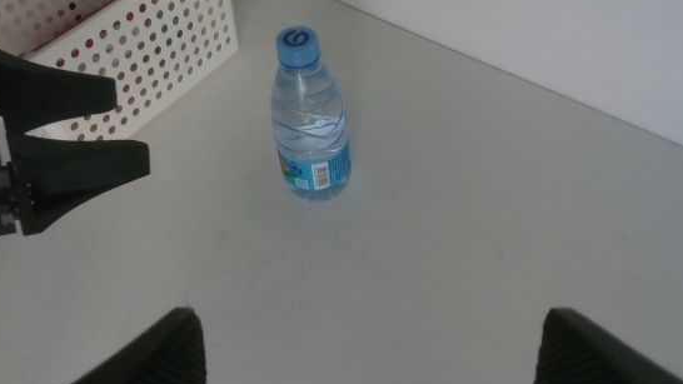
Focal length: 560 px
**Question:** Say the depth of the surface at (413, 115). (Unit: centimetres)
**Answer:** 60 centimeters

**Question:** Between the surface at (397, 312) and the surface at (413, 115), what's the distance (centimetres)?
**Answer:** 23 centimeters

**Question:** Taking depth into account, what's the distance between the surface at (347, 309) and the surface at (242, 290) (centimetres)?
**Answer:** 9 centimeters

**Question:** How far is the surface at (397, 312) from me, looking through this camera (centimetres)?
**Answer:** 46 centimeters

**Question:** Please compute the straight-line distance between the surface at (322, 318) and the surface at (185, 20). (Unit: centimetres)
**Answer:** 33 centimeters

